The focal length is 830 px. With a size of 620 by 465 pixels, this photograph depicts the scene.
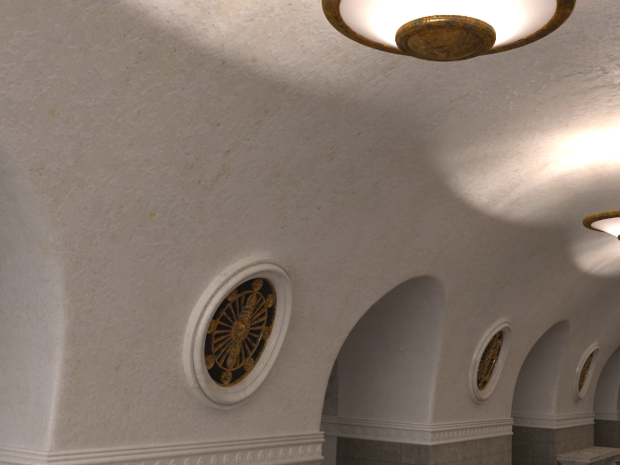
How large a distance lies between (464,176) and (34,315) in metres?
4.08

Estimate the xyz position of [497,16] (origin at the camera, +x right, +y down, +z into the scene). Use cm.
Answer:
(72, -83, 316)

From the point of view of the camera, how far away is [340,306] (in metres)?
7.61

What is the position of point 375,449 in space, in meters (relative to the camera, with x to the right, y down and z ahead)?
(0.82, 2.72, 10.32)

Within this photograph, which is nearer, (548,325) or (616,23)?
(616,23)

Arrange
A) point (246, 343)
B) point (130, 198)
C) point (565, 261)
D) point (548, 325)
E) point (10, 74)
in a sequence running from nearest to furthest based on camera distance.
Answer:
point (10, 74), point (130, 198), point (246, 343), point (565, 261), point (548, 325)

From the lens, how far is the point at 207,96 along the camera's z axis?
190 inches

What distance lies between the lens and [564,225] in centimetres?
1004

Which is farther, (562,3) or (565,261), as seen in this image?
(565,261)

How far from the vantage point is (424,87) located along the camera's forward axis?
5.79 m

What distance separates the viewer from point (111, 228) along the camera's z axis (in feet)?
16.3

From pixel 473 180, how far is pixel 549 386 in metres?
8.74

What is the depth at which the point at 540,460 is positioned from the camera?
1509 centimetres

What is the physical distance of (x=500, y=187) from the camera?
8.09 metres

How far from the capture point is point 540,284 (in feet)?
38.1

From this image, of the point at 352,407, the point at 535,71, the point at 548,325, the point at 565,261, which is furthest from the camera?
the point at 548,325

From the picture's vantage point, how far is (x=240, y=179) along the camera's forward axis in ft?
18.3

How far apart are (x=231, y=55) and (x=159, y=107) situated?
19.7 inches

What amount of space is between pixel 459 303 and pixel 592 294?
16.5 ft

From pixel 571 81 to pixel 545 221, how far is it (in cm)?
371

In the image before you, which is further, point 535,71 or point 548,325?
point 548,325

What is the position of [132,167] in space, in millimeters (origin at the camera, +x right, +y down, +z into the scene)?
(-1034, -381, 4845)

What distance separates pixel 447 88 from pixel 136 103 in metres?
2.38
